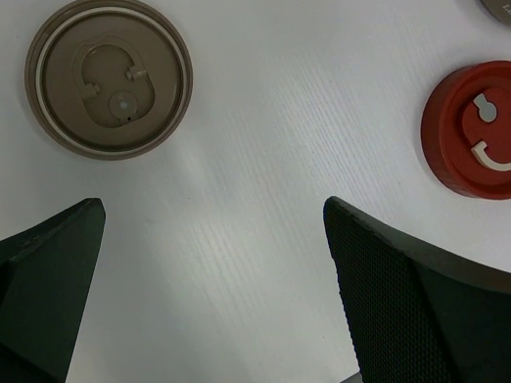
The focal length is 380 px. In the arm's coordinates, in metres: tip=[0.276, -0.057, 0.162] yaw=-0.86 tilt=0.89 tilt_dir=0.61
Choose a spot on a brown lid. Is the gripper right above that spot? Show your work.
Brown lid: pixel (108, 73)
Where the gripper would land: (189, 187)
Offset right in the image ≈ -0.059 m
Offset up in the image ≈ 0.082 m
Image right, in the arm's axes = (cos(yaw), sin(yaw)) = (cos(-0.86), sin(-0.86)) = (0.652, -0.758)
Image up, in the arm's axes = (-sin(yaw), cos(yaw)) = (0.758, 0.652)
Move = offset right × image right + offset up × image up = -0.059 × (0.652, -0.758) + 0.082 × (0.758, 0.652) = (0.024, 0.098) m
Goal = tip + move = (0.276, -0.057) + (0.024, 0.098) = (0.300, 0.041) m
Distance to move = √(0.024² + 0.098²) = 0.101 m
Lined up (within 0.02 m)? 0.101 ≥ 0.02, so no
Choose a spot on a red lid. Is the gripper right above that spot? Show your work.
Red lid: pixel (469, 118)
Where the gripper would land: (189, 187)
Offset right in the image ≈ 0.224 m
Offset up in the image ≈ 0.053 m
Image right, in the arm's axes = (cos(yaw), sin(yaw)) = (cos(-0.86), sin(-0.86)) = (0.652, -0.758)
Image up, in the arm's axes = (-sin(yaw), cos(yaw)) = (0.758, 0.652)
Move = offset right × image right + offset up × image up = 0.224 × (0.652, -0.758) + 0.053 × (0.758, 0.652) = (0.186, -0.135) m
Goal = tip + move = (0.276, -0.057) + (0.186, -0.135) = (0.462, -0.192) m
Distance to move = √(0.186² + (-0.135)²) = 0.230 m
Lined up (within 0.02 m)? 0.230 ≥ 0.02, so no
